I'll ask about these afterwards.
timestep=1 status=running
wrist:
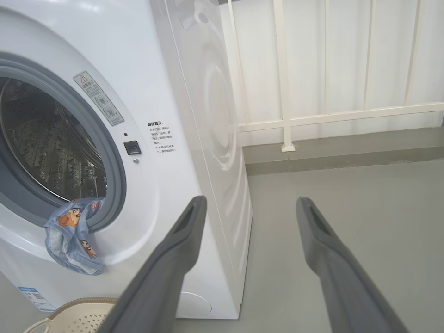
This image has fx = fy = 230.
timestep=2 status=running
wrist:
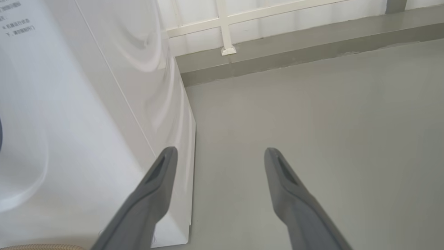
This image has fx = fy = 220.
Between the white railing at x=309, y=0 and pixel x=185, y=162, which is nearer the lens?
Pixel x=185, y=162
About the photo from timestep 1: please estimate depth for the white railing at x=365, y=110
112.7cm
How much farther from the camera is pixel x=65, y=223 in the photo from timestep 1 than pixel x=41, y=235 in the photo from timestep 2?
7.3cm
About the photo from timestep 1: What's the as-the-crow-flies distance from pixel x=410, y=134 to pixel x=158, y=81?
139.2cm
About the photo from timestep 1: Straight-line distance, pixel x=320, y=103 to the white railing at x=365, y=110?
23.0cm
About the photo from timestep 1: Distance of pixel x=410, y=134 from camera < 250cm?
Yep
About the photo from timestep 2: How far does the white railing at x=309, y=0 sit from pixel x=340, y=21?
28.5cm
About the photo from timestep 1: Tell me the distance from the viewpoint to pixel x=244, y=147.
139.8cm
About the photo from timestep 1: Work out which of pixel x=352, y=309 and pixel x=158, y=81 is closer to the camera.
Pixel x=352, y=309
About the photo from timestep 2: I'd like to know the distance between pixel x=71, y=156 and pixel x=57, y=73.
12.2cm
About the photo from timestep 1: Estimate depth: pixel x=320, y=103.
119.2cm
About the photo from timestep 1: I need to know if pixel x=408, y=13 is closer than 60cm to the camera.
Nope
